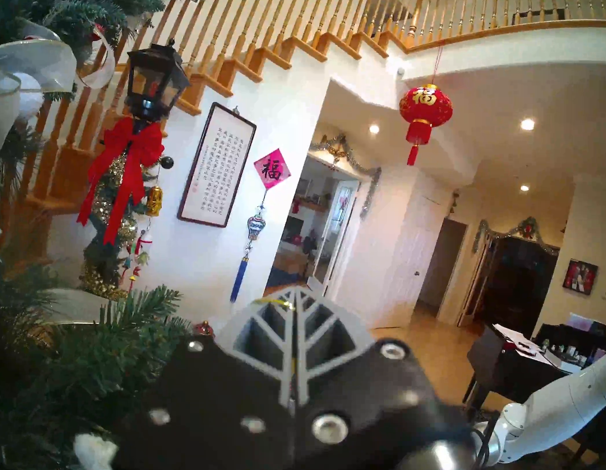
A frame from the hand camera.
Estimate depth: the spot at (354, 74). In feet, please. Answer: 6.8 ft
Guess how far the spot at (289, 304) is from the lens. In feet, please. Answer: 0.3 ft
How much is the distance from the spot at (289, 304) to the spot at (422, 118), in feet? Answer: 7.5 ft
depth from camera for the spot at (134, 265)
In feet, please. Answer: 3.7 ft
